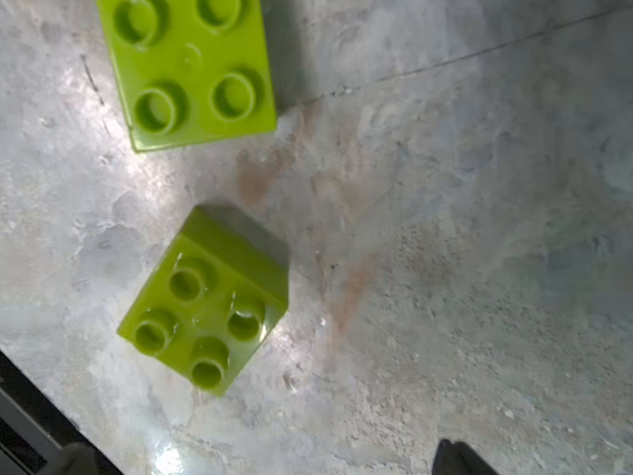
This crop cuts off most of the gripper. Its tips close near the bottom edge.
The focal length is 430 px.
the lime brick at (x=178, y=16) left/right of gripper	left
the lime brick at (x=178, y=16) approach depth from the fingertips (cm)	3.1
